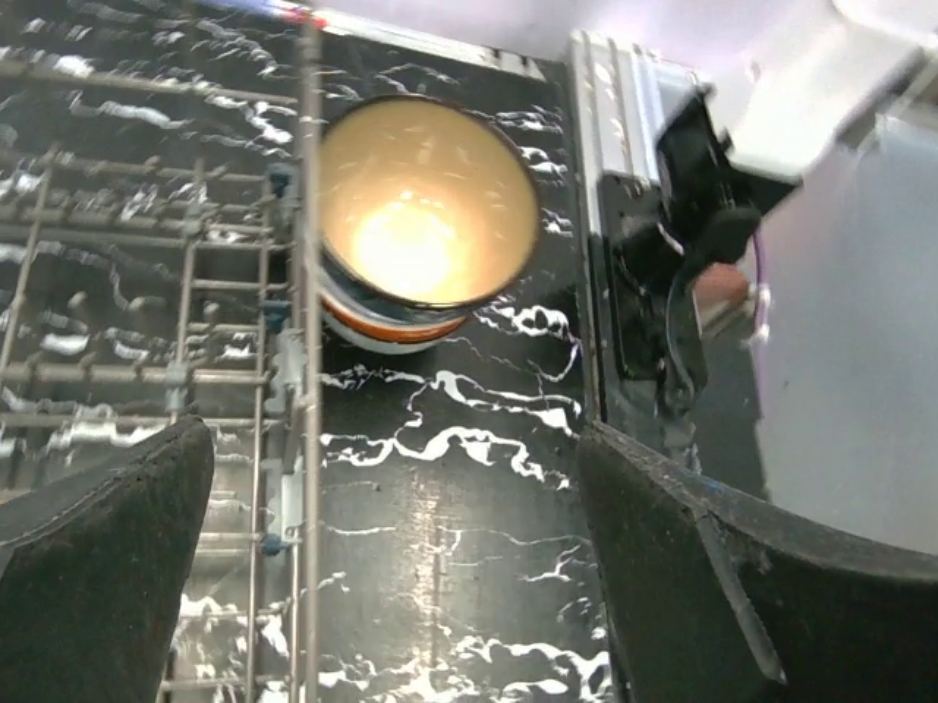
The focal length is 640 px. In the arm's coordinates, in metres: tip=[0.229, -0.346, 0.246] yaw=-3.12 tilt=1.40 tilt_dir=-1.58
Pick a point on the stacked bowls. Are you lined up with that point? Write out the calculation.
Stacked bowls: pixel (427, 220)
Going straight down, the gripper lands at: (318, 596)
Gap right in the image ≈ 0.039 m
Gap up in the image ≈ 0.180 m
Image right, in the arm's axes = (cos(yaw), sin(yaw)) = (cos(-3.12), sin(-3.12)) = (-1.000, -0.022)
Image up, in the arm's axes = (-sin(yaw), cos(yaw)) = (0.022, -1.000)
Move = gap right × image right + gap up × image up = 0.039 × (-1.000, -0.022) + 0.180 × (0.022, -1.000) = (-0.035, -0.181) m
Goal = tip + move = (0.229, -0.346) + (-0.035, -0.181) = (0.194, -0.527) m
Distance to move = √((-0.035)² + (-0.181)²) = 0.184 m
Lined up (within 0.02 m)? 0.184 ≥ 0.02, so no
